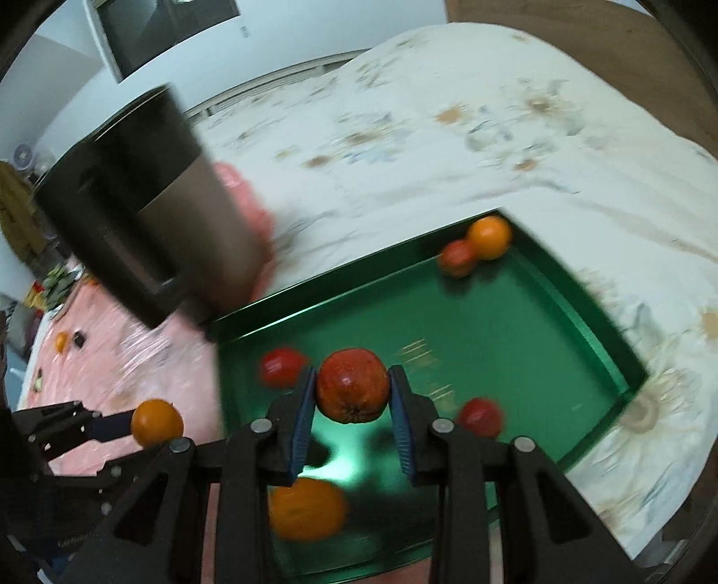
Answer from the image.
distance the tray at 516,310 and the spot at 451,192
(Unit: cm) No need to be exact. about 17 cm
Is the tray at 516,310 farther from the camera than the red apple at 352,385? yes
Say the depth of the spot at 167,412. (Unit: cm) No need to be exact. about 13 cm
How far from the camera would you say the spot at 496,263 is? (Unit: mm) about 236 mm
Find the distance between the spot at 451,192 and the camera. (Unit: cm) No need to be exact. about 30 cm
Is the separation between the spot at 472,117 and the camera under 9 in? no
